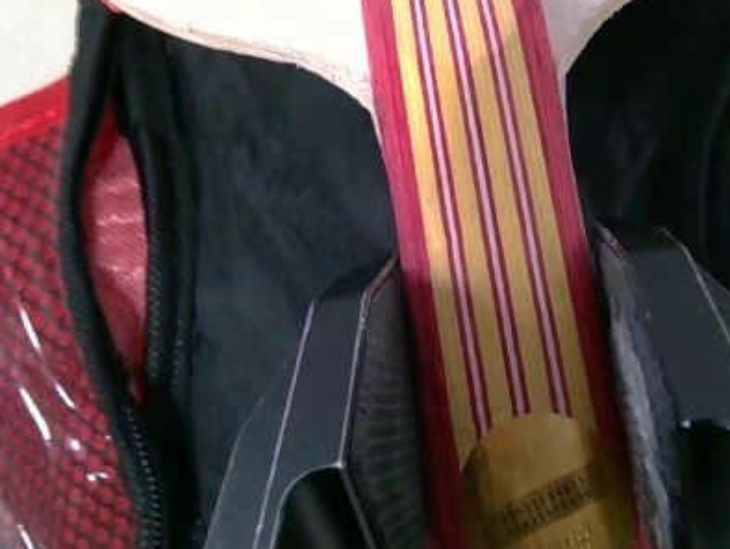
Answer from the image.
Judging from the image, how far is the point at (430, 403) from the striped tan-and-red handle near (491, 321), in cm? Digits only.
1.2
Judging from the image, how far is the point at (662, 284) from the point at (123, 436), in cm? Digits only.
11.4
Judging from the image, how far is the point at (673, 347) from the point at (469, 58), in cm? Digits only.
4.8
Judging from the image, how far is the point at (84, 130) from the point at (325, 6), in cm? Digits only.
8.1
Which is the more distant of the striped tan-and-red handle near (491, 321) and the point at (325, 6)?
point at (325, 6)
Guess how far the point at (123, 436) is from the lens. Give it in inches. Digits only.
5.9
